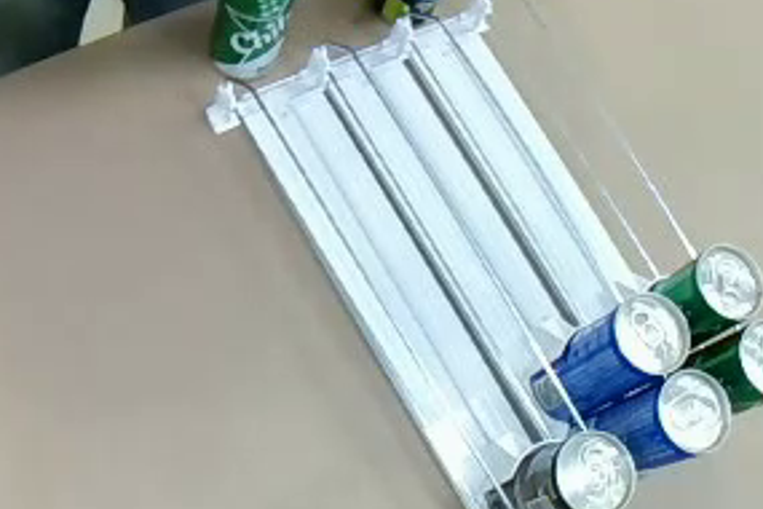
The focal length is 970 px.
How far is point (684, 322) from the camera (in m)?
0.582
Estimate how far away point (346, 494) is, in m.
0.640
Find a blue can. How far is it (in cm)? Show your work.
Position in the image: (619, 354)
Edges: (589, 326), (631, 391)
Span in pixels = √((631 − 589)² + (391 − 326)²) = 77 px
Physical span ≈ 4.8 cm
Depth = focal length × physical span ÷ span in pixels = 970 × 4.8 ÷ 77 = 60.5 cm
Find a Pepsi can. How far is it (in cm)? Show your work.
Position in the image: (673, 421)
Edges: (649, 390), (684, 459)
Span in pixels = √((684 − 649)² + (459 − 390)²) = 77 px
Physical span ≈ 4.6 cm
Depth = focal length × physical span ÷ span in pixels = 970 × 4.6 ÷ 77 = 57.9 cm
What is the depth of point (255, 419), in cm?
63.3
